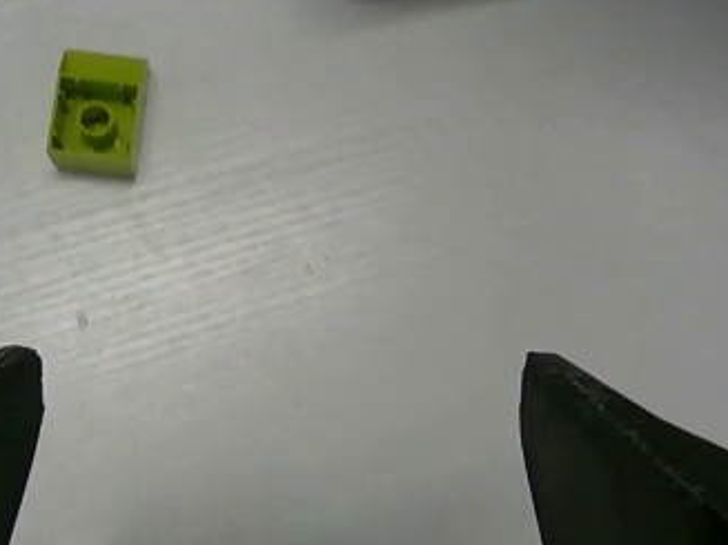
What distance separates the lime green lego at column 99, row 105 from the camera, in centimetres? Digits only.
33.0

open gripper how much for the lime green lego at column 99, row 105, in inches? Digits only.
1.3

